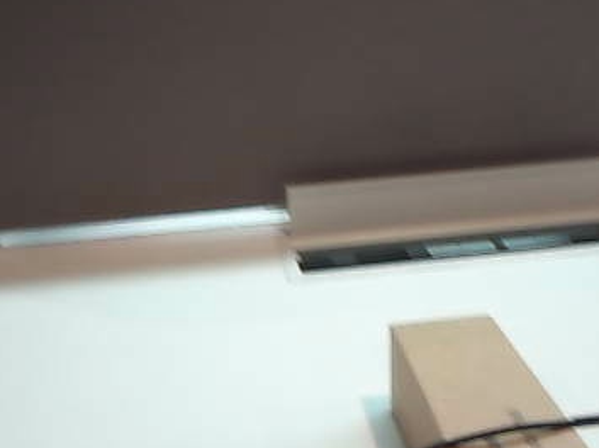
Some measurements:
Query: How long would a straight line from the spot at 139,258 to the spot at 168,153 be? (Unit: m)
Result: 0.112 metres
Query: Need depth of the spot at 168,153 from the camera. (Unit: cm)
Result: 78.5 centimetres
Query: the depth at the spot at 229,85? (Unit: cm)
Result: 76.3 centimetres
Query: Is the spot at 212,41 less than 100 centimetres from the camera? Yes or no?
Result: yes
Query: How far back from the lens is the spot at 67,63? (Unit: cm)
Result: 73.5 centimetres
